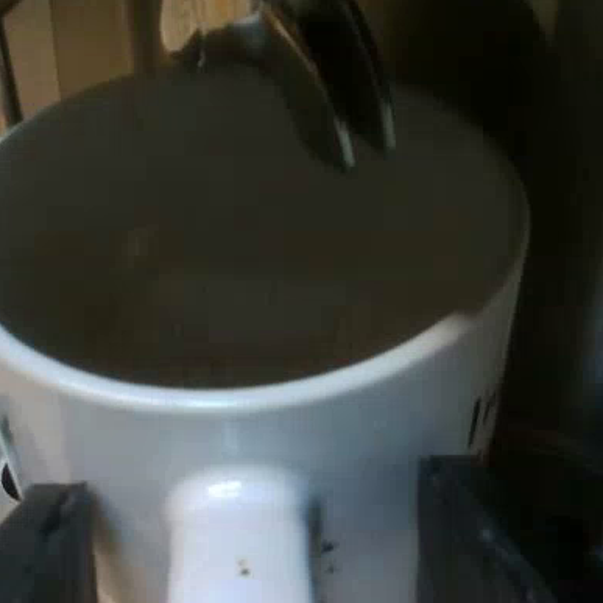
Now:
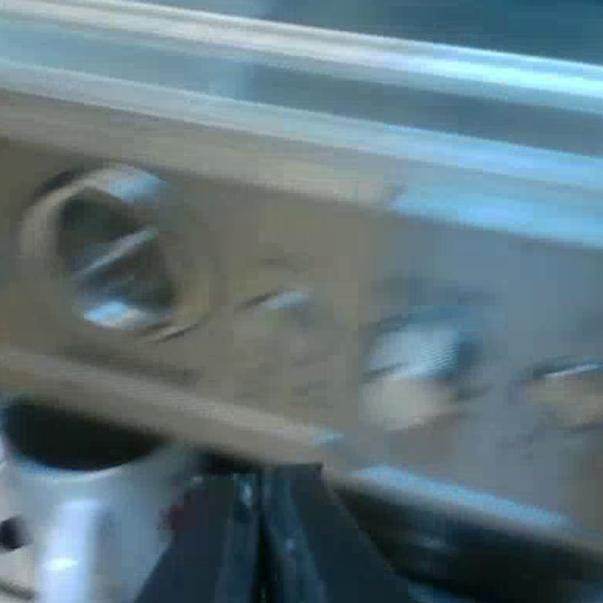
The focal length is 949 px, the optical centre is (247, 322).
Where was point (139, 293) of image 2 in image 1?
out of view
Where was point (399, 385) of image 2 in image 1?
out of view
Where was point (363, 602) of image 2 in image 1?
on the gripper
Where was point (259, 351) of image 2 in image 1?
out of view
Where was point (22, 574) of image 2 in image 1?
hidden
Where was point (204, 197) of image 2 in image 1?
out of view
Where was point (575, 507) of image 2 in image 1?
out of view
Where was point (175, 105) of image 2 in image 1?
out of view
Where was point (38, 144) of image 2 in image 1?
out of view
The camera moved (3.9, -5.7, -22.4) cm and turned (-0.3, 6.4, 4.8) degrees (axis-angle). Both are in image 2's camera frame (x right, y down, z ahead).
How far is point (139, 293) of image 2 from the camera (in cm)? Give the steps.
In image 1: out of view, so can't triangulate
Estimated depth ≈ 23.0 cm
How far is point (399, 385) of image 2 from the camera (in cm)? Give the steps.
In image 1: out of view, so can't triangulate
Estimated depth ≈ 21.8 cm
